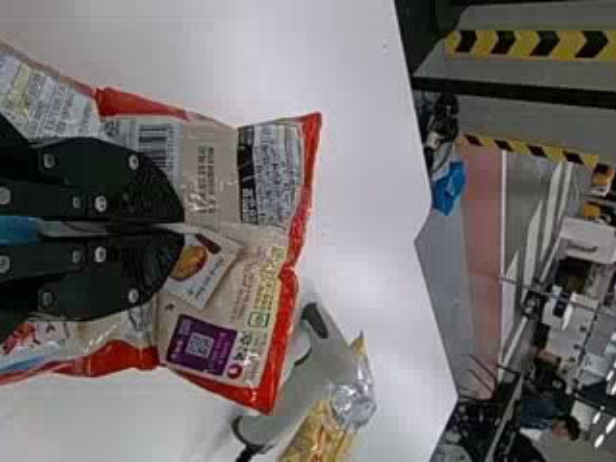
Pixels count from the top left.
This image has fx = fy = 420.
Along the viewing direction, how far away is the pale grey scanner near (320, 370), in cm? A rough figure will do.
Approximately 45 cm
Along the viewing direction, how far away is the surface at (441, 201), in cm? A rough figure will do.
Approximately 265 cm
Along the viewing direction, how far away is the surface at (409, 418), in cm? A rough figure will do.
Approximately 112 cm
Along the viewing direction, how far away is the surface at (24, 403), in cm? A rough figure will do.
Approximately 27 cm
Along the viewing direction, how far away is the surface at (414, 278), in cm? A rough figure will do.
Approximately 86 cm
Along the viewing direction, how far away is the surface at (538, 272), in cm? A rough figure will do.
Approximately 758 cm
